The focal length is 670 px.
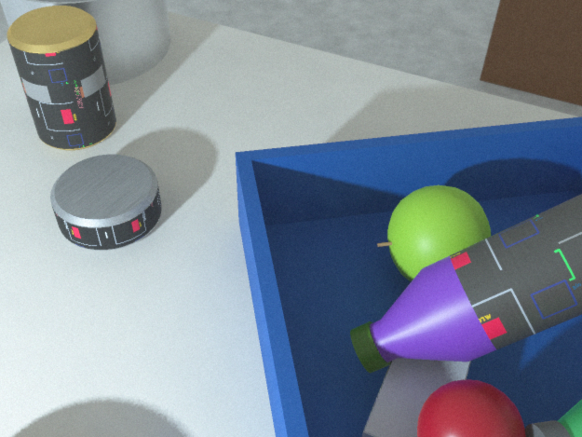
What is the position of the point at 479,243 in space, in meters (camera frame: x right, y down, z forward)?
(0.113, 0.015, 0.405)

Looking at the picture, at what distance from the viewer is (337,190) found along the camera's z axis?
0.535m

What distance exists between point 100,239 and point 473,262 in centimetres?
28.3

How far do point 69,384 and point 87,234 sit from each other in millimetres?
119

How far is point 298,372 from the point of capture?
1.487 feet

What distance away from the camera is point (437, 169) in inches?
21.16

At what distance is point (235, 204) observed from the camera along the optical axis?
57.0 cm

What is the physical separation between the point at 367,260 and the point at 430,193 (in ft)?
0.271

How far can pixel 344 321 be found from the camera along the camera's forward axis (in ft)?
1.585

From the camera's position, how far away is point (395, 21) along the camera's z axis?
96.06 inches

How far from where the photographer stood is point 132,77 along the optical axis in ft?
2.292

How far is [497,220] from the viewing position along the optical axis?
0.558 m

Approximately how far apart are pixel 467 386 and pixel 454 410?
0.059 feet

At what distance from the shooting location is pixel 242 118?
2.146 feet

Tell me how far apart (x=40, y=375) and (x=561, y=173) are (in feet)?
1.435

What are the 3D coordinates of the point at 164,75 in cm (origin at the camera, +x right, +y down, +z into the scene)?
(-13.4, -15.0, 70.4)

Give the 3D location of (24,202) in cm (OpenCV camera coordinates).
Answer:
(-22.8, -1.4, 56.7)

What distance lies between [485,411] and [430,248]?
0.134 m
